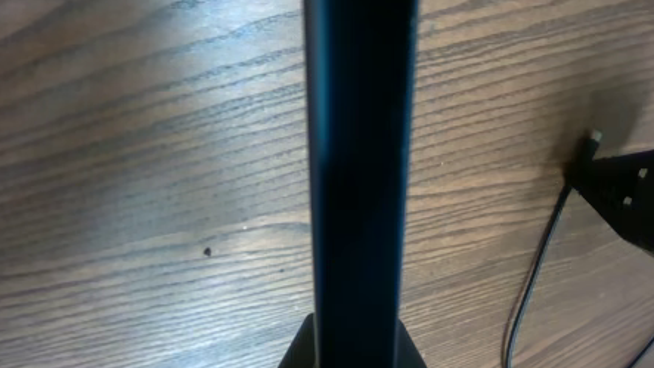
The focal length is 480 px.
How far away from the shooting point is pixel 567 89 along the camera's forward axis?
34.4 cm

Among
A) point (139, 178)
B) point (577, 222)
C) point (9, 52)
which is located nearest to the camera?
point (9, 52)

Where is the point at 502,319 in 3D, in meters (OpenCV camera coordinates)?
(0.142, 0.110, 0.381)

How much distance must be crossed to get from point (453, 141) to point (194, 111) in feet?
0.548

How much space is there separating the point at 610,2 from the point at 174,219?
33.9cm

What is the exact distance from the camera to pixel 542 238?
0.375 m

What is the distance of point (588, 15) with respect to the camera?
33.4 cm

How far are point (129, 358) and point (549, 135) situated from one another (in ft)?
1.033

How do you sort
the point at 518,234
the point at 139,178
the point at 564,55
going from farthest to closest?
the point at 518,234
the point at 564,55
the point at 139,178

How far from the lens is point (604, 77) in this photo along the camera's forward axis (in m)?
0.356

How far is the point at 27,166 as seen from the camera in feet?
0.750

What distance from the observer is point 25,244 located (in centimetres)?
23.7

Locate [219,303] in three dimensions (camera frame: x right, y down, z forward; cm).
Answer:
(-6.1, 6.9, 28.3)

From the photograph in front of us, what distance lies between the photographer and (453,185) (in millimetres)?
326

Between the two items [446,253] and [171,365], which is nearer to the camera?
[171,365]

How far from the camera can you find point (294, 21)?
256mm

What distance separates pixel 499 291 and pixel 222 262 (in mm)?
220

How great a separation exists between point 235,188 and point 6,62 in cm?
11.7

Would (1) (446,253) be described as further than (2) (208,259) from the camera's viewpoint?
Yes

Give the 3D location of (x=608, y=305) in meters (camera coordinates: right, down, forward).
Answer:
(0.265, 0.114, 0.435)

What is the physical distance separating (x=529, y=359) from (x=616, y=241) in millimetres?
131

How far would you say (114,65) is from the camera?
0.231 meters

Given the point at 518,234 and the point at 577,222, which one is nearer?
the point at 518,234
